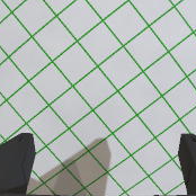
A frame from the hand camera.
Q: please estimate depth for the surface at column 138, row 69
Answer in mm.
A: 207 millimetres
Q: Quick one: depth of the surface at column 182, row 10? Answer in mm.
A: 198 millimetres
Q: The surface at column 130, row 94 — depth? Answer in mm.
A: 211 millimetres
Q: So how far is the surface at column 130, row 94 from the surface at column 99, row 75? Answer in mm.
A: 22 millimetres
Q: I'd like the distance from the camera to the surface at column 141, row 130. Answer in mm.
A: 217 millimetres
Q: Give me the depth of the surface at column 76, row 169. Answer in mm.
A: 225 millimetres
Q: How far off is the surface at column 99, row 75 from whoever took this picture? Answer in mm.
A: 209 millimetres
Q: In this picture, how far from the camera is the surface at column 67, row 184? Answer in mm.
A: 228 millimetres
